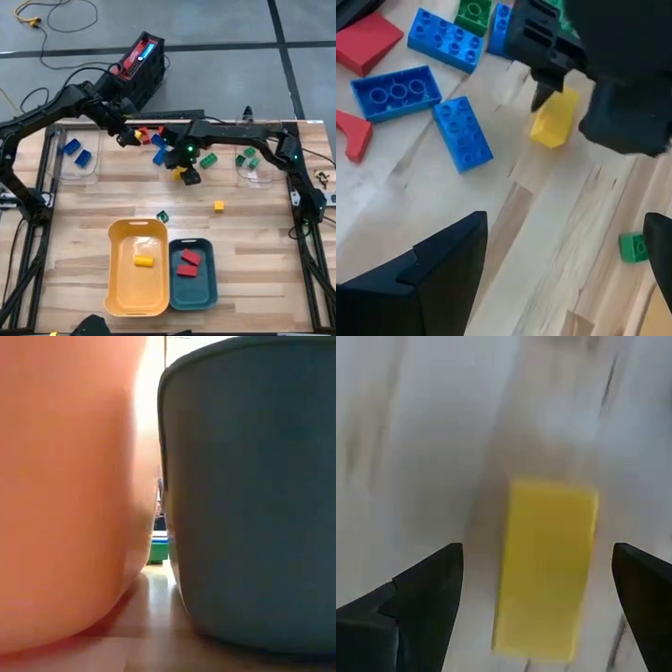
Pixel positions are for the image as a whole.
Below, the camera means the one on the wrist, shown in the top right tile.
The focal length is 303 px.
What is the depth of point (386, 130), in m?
0.263
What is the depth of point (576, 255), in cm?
33.2
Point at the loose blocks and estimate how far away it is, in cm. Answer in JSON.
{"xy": [410, 103], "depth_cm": 26.3}
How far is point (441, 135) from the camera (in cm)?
28.3
